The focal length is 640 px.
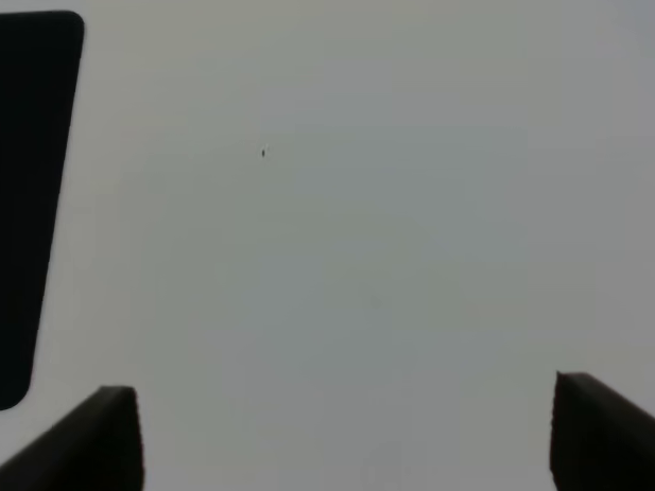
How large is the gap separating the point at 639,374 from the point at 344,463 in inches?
7.49

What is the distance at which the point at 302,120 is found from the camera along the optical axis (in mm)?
494

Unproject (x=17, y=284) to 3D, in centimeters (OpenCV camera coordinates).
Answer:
(-21.4, 2.7, 44.4)

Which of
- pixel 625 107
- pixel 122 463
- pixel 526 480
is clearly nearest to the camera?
pixel 122 463

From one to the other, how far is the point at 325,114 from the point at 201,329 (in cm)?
19.1

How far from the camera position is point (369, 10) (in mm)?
537

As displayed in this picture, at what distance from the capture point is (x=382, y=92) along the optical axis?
501mm

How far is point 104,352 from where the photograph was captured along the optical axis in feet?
1.392

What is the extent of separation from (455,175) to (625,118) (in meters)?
0.135

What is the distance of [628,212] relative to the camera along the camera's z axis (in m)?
0.449

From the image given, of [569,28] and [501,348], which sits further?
[569,28]

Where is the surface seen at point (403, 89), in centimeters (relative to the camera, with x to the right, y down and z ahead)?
(6.0, -12.2, 50.2)

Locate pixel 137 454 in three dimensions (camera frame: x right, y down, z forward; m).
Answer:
(-0.035, 0.038, 0.118)

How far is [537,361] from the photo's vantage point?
408 mm

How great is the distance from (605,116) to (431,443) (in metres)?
0.276

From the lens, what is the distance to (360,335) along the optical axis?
42.0 cm

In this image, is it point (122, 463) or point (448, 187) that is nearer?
point (122, 463)

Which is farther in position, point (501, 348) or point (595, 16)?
point (595, 16)

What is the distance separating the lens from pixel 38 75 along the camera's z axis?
51.9 centimetres

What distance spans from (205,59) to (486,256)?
27.4cm

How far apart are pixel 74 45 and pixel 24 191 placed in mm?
138

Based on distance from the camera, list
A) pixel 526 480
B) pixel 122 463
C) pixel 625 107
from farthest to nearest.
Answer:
pixel 625 107 > pixel 526 480 > pixel 122 463

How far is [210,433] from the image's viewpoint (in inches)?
15.63
